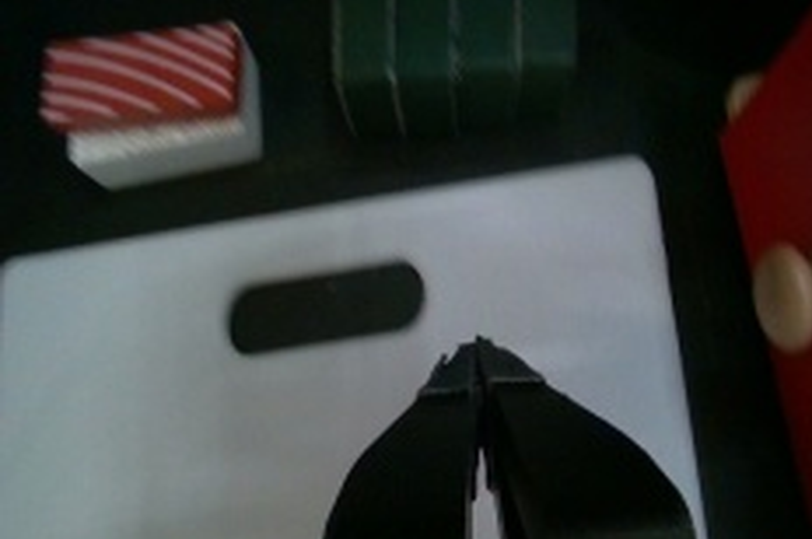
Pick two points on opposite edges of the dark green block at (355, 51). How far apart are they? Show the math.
Real size: about 2.3 cm
Edges: (333, 52), (392, 50)
Apparent size = sqrt((392 - 333)^2 + (52 - 50)^2) = 59 px
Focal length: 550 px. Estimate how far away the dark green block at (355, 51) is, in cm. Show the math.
Distance = focal length * real size / apparent size = 550 * 2.3 / 59 = 21.4 cm
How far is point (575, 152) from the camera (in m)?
0.230
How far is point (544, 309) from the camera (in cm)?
21.7
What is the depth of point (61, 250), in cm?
23.6
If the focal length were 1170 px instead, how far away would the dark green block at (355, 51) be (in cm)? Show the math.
Distance = focal length * real size / apparent size = 1170 * 2.3 / 59 = 45.6 cm
